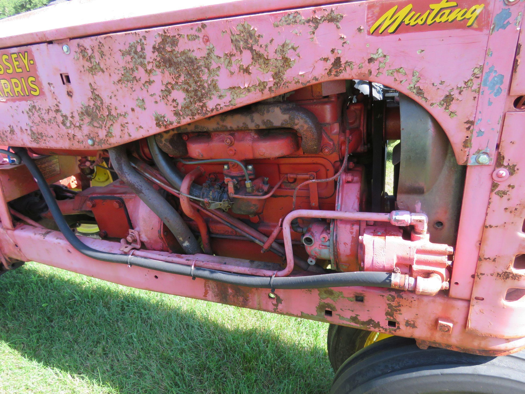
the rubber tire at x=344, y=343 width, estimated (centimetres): 11.3
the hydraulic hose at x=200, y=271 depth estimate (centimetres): 94.9
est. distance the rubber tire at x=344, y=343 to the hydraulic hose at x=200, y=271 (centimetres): 45.9
